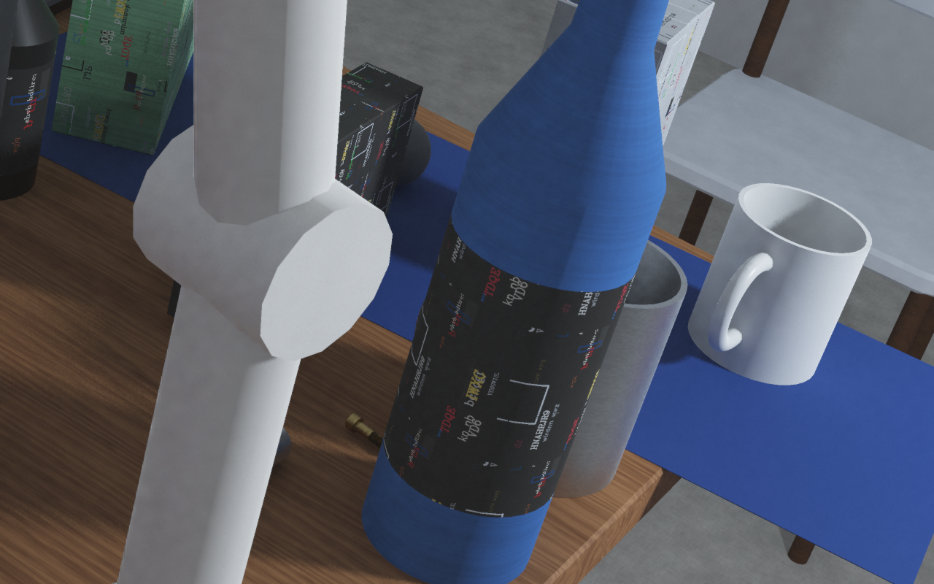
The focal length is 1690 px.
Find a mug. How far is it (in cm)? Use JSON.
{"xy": [778, 283], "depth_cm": 89.1}
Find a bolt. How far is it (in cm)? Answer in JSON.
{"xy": [363, 429], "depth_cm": 77.4}
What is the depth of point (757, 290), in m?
0.898
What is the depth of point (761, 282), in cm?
89.5
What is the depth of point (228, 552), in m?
0.547
